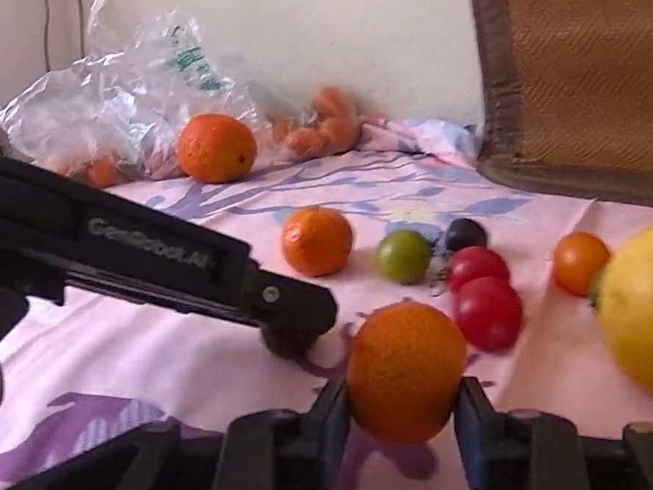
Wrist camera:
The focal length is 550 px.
If the two objects were actually the same size, which would look smaller in the image, the orange at (405, 367) or the red tomato at (487, 310)?
Answer: The red tomato
Would lifting the red tomato at (487, 310) straight up in the picture leave it on the left side of the image?
Answer: No
If every pixel's y were replaced by height minus y, which side would the red tomato at (487, 310) land on, right or left?
Answer: Right
